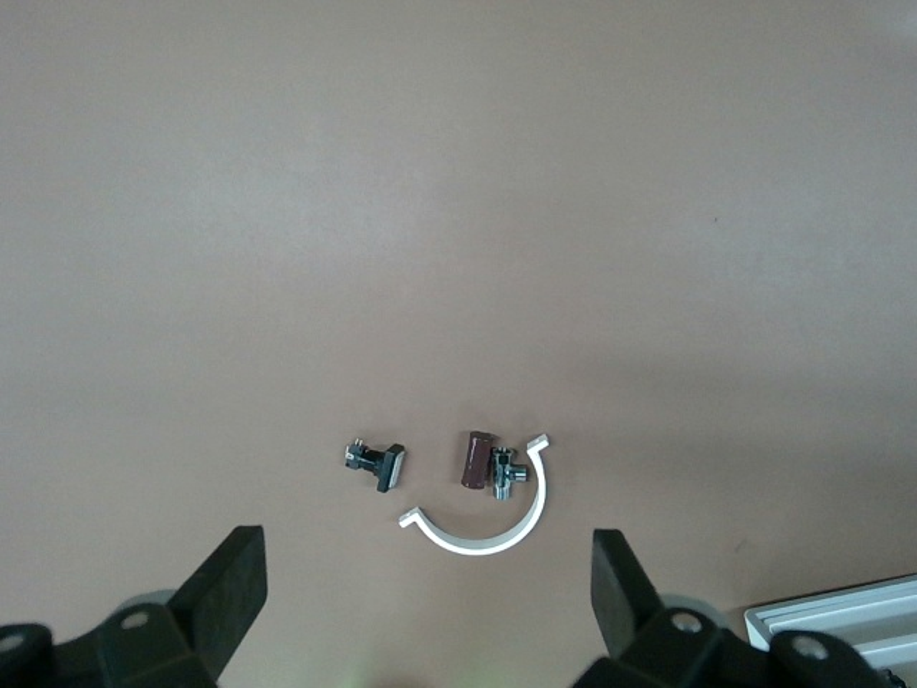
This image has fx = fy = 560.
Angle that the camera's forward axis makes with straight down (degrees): 7 degrees
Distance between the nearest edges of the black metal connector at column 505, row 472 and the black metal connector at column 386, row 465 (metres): 0.10 m
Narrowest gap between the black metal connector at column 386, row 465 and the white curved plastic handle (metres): 0.04 m
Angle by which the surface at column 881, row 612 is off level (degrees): 2 degrees
